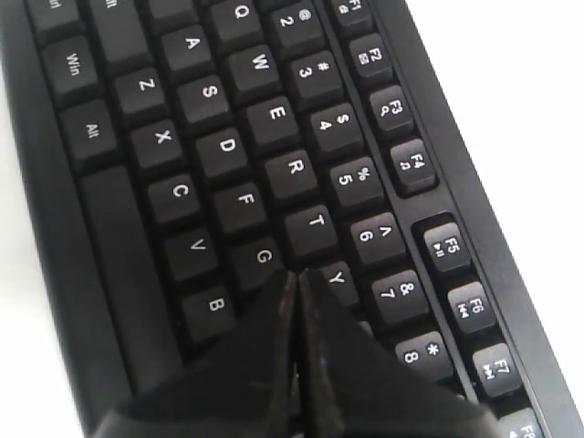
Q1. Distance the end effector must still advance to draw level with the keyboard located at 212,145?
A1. 4.3 centimeters forward.

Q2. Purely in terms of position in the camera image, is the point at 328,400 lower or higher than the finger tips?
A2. Lower.

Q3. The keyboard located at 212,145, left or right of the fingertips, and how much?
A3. 2.7 centimeters to the left.

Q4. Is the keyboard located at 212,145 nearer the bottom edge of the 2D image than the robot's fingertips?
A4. No.

